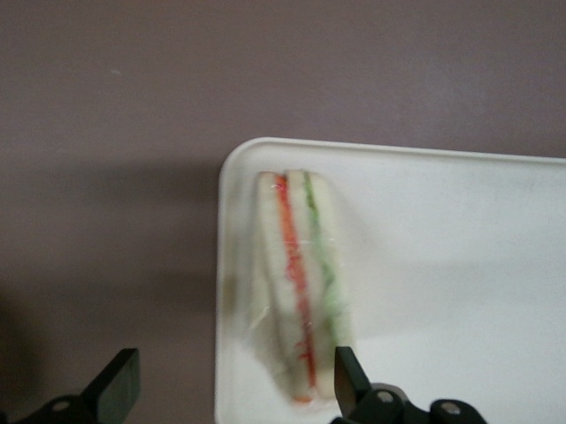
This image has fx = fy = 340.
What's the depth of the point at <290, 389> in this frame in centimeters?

Roughly 17.9 cm.

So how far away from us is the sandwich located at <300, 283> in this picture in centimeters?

Depth: 19.1 cm.

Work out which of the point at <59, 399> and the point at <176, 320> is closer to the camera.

The point at <59, 399> is closer to the camera.

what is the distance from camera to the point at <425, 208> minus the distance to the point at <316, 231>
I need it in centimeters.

By about 5.7 cm.

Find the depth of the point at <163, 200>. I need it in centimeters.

Somewhere near 26.5 cm.

